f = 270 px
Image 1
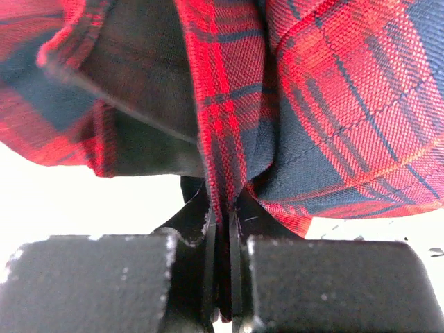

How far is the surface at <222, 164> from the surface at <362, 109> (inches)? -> ~2.4 in
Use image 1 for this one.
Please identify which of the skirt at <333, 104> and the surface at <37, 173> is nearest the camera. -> the skirt at <333, 104>
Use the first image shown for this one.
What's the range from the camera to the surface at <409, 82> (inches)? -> ~4.1 in
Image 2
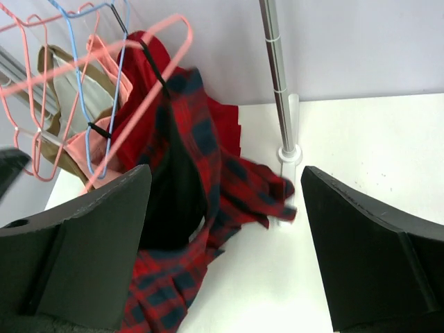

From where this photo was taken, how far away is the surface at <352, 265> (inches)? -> ~3.8 in
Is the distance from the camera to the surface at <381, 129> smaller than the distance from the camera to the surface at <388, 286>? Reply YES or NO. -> NO
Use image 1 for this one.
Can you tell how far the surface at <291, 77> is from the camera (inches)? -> ~4.7 in
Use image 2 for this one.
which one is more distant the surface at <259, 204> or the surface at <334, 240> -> the surface at <259, 204>
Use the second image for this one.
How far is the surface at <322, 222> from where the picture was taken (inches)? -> ~4.9 in
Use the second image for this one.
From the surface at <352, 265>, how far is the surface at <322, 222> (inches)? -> ~1.2 in
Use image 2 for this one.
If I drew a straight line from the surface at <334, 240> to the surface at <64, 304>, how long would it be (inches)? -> ~3.8 in
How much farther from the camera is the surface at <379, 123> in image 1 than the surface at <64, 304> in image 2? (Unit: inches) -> 1.4 in
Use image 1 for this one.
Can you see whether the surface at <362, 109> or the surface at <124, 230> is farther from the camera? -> the surface at <124, 230>
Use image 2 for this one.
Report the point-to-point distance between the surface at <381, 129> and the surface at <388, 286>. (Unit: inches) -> ~28.0 in
